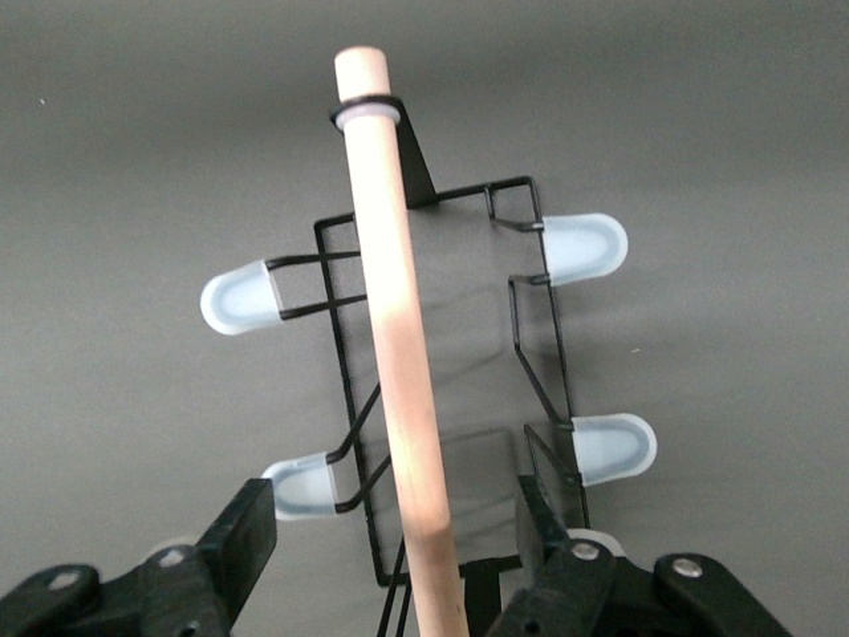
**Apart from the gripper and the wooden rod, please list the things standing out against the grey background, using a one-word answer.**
Rack

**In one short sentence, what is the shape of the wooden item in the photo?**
It is a long, straight cylinder.

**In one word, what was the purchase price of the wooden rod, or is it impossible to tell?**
Unknown

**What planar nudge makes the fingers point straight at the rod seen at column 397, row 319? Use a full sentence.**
The gripper is lined up with the rod seen at column 397, row 319 once it moves 0.2 cm to the right and 6.6 cm up.

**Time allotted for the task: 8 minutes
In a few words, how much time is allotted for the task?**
8 minutes

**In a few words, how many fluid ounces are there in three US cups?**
24 fluid ounces

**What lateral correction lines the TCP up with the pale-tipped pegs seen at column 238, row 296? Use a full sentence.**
The sideways correction needed to align the end effector with the pale-tipped pegs seen at column 238, row 296 is 4.7 cm to the left.

